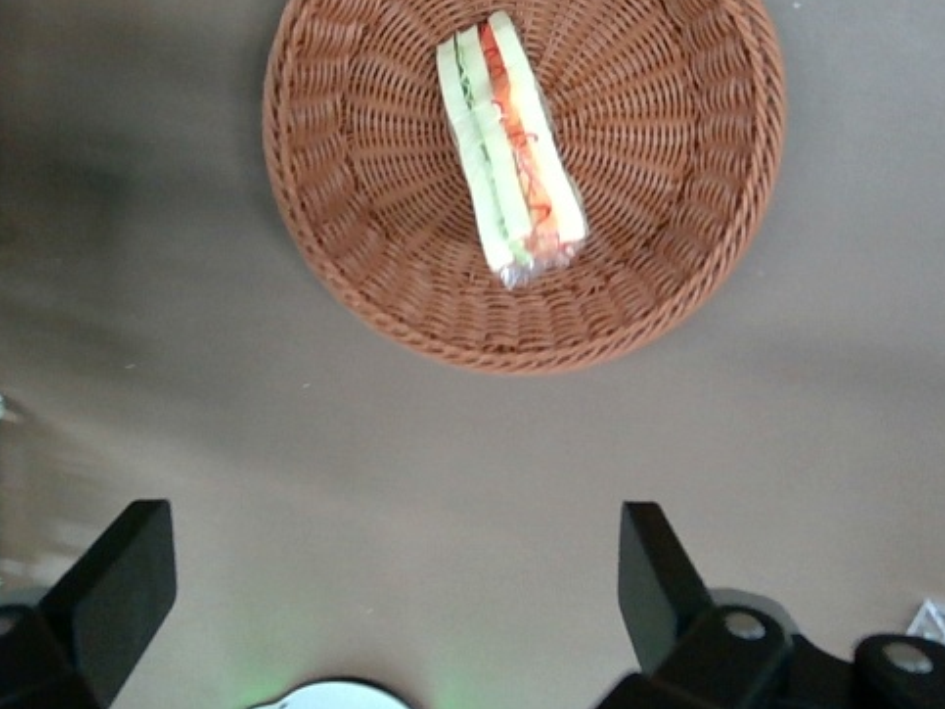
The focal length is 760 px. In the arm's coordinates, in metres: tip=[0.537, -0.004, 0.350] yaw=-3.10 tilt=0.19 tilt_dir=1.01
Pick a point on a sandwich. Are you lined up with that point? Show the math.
Sandwich: pixel (509, 151)
Spot straight below the gripper: (480, 226)
Error right in the image ≈ 0.013 m
Error up in the image ≈ 0.034 m
Image right, in the arm's axes = (cos(yaw), sin(yaw)) = (cos(-3.10), sin(-3.10)) = (-0.999, -0.042)
Image up, in the arm's axes = (-sin(yaw), cos(yaw)) = (0.042, -0.999)
Move = error right * image right + error up * image up = 0.013 * (-0.999, -0.042) + 0.034 * (0.042, -0.999) = (-0.012, -0.035) m
New position = tip + move = (0.537, -0.004) + (-0.012, -0.035) = (0.525, -0.039) m
Length of the move = sqrt((-0.012)^2 + (-0.035)^2) = 0.037 m
Lined up (within 0.02 m)? 0.037 >= 0.02, so no
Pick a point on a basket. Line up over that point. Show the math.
Basket: pixel (670, 83)
Spot straight below the gripper: (480, 226)
Error right in the image ≈ 0.107 m
Error up in the image ≈ 0.063 m
Image right, in the arm's axes = (cos(yaw), sin(yaw)) = (cos(-3.10), sin(-3.10)) = (-0.999, -0.042)
Image up, in the arm's axes = (-sin(yaw), cos(yaw)) = (0.042, -0.999)
Move = error right * image right + error up * image up = 0.107 * (-0.999, -0.042) + 0.063 * (0.042, -0.999) = (-0.104, -0.067) m
New position = tip + move = (0.537, -0.004) + (-0.104, -0.067) = (0.433, -0.071) m
Length of the move = sqrt((-0.104)^2 + (-0.067)^2) = 0.124 m
Lined up before the move (within 0.02 m)? 0.124 >= 0.02, so no
